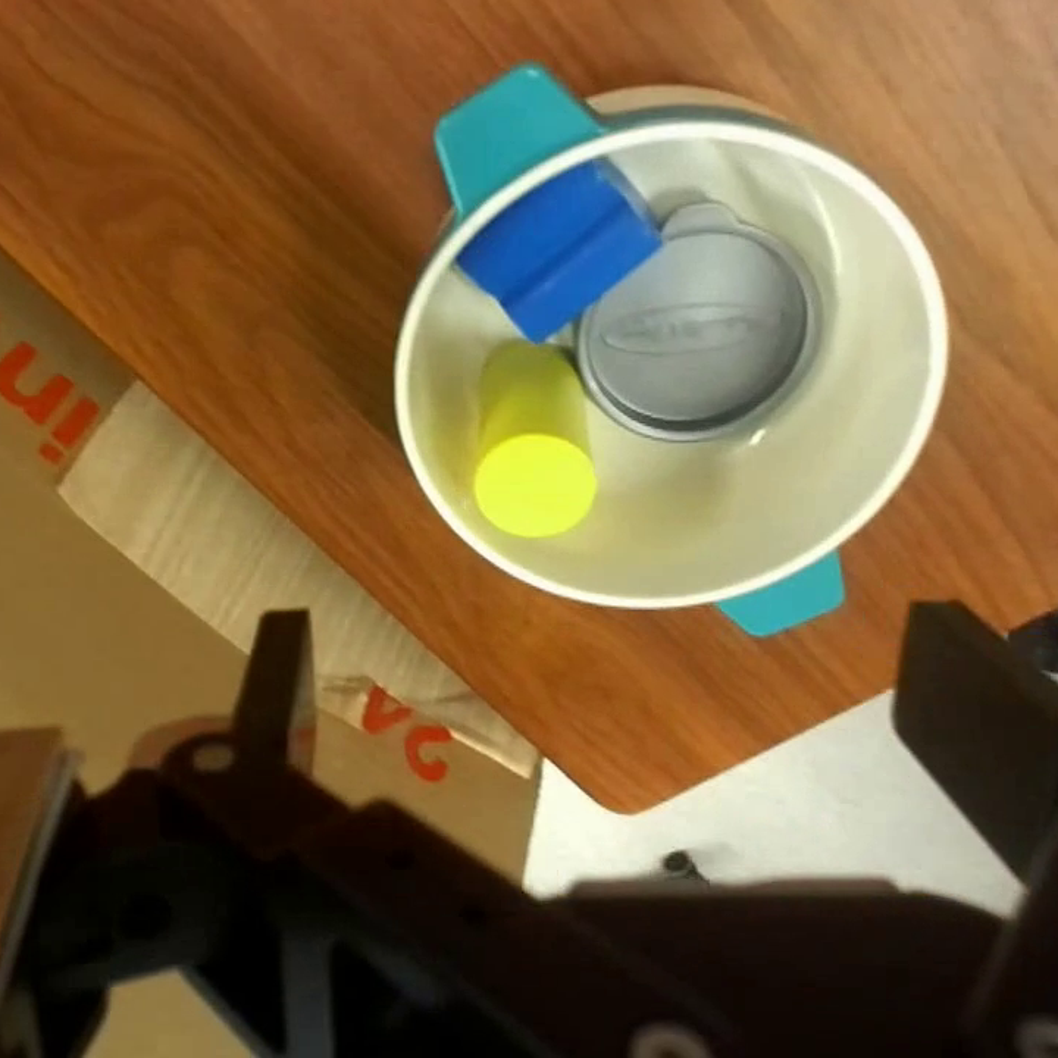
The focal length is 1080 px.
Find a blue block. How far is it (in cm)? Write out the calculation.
Position in the image: (569, 240)
Edge pixels: (497, 300), (631, 188)
Apparent span = √((631 - 497)² + (300 - 188)²) = 175 px
Actual span ≈ 4.1 cm
Depth = focal length × actual span / apparent span = 1080 × 4.1 / 175 = 25.3 cm
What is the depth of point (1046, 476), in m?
0.325
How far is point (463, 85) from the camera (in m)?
0.280
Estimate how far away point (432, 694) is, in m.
0.394
